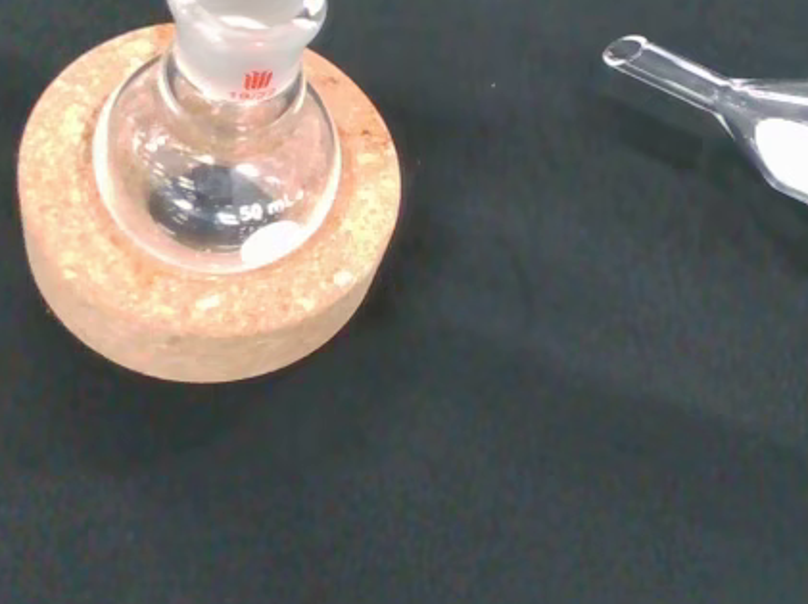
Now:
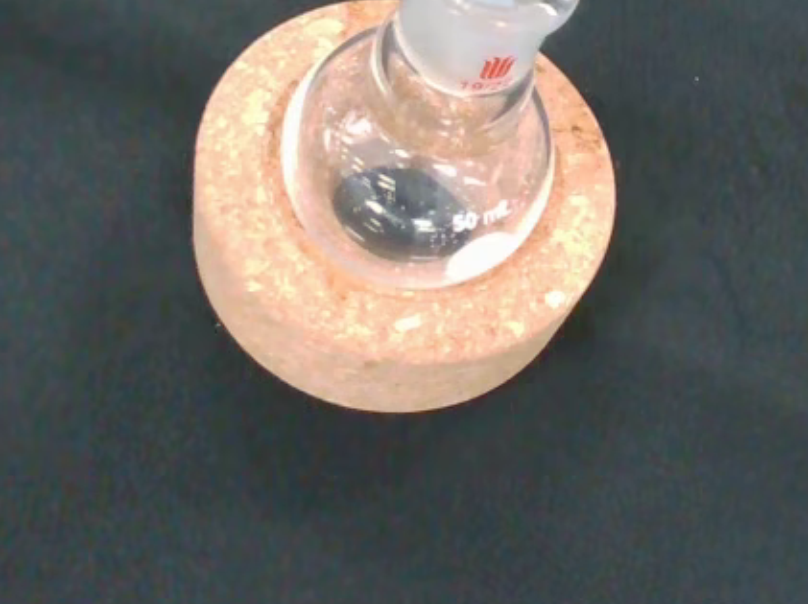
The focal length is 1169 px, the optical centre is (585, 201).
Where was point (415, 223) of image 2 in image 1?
[218, 217]
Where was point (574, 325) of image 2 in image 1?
[373, 302]
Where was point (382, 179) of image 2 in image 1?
[182, 180]
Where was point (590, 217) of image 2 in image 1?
[376, 208]
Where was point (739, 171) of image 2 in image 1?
[530, 166]
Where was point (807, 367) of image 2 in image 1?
[583, 332]
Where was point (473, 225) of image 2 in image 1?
[259, 215]
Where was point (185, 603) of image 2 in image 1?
[18, 547]
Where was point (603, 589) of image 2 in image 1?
[394, 525]
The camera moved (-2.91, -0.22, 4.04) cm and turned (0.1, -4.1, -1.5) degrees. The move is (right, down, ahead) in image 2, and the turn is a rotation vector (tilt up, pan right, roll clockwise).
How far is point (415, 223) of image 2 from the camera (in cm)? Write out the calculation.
Match in image 1: (218, 217)
Lens distortion: small
Corrected for the turn = (218, 217) rotated by (-0.1, 4.1, 1.5) degrees = (308, 210)
Parallax in x = 308 - 415 = -107 px
Pixels from centre = 308 - 585 = -277 px
Depth = (focal length × move right - pixels from centre × move ahead) / parallax = (1169 × (-2.91) - (-277) × 4.04) / (-107) = (-3401.79 - (-1119.08)) / (-107) = -2282.71 / (-107) = 21.3 cm
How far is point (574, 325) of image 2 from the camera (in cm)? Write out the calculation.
Match in image 1: (373, 302)
Lens distortion: small
Corrected for the turn = (373, 302) rotated by (-0.1, 4.1, 1.5) degrees = (456, 299)
Parallax in x = 456 - 574 = -118 px
Pixels from centre = 456 - 585 = -129 px
Depth = (focal length × move right - pixels from centre × move ahead) / parallax = (1169 × (-2.91) - (-129) × 4.04) / (-118) = (-3401.79 - (-521.16)) / (-118) = -2880.63 / (-118) = 24.4 cm
